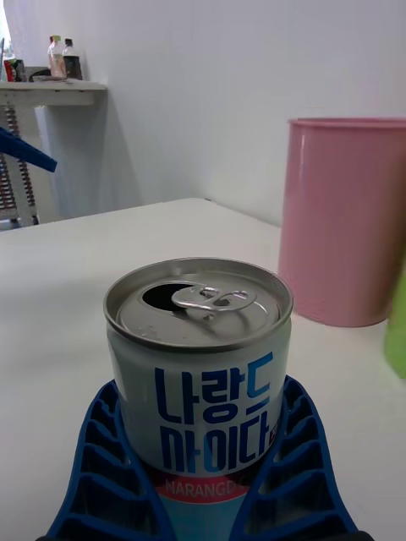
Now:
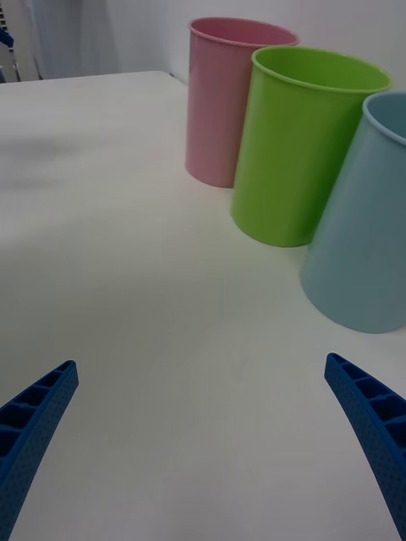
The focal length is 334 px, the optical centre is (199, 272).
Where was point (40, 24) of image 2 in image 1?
[59, 179]
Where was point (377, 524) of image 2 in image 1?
out of view
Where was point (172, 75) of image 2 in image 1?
[208, 200]
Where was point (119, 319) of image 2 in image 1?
out of view
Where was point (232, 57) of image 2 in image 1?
[381, 144]
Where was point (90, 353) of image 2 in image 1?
out of view
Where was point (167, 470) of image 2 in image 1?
out of view
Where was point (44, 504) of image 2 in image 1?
out of view
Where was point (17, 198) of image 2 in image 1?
[47, 387]
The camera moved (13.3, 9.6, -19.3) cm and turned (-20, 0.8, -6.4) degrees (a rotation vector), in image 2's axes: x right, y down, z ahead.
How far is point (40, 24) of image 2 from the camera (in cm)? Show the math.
Same point in image 1: (59, 179)
Lens distortion: too large to triangulate
Estimated depth ~ 202.8 cm
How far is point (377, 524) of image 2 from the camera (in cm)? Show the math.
Same point in image 1: out of view, so can't triangulate
Estimated depth ~ 26.8 cm
